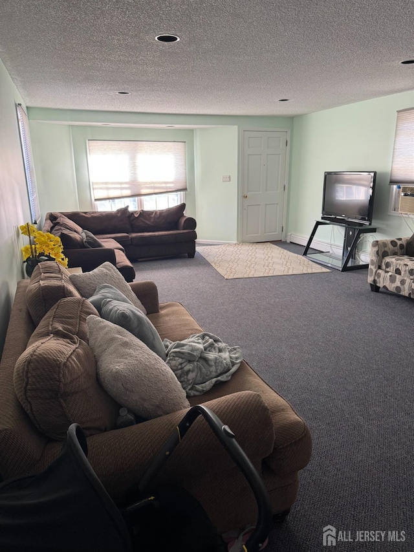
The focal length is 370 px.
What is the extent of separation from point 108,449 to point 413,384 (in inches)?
85.1

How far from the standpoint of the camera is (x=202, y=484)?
1.22 m

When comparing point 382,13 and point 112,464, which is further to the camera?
point 382,13

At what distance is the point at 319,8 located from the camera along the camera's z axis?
217 centimetres

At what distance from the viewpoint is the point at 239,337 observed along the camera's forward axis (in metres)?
3.19

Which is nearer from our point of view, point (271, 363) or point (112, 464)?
point (112, 464)

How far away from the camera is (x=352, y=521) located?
1.50 metres

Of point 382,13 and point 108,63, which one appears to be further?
point 108,63

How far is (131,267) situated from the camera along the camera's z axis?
4320 mm

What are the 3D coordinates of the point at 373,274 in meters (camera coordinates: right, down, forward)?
(1.93, -0.01, 4.24)

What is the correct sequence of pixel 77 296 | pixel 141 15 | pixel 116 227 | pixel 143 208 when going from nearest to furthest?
pixel 77 296, pixel 141 15, pixel 116 227, pixel 143 208

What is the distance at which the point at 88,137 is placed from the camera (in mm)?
6785

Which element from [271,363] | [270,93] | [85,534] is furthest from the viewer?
[270,93]

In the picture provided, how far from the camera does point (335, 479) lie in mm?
1706

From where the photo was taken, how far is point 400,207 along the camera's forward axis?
178 inches

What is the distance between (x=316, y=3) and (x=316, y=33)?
1.61 feet

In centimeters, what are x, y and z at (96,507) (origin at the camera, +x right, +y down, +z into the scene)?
(-23, 48, 75)

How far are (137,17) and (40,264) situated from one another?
1.61 metres

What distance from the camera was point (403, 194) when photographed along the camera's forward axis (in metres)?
4.45

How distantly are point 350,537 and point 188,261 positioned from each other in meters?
4.86

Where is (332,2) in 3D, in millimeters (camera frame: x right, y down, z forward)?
(724, -1572, 2111)

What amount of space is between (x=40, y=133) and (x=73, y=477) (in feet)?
21.2

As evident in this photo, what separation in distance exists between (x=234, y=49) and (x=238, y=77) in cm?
96
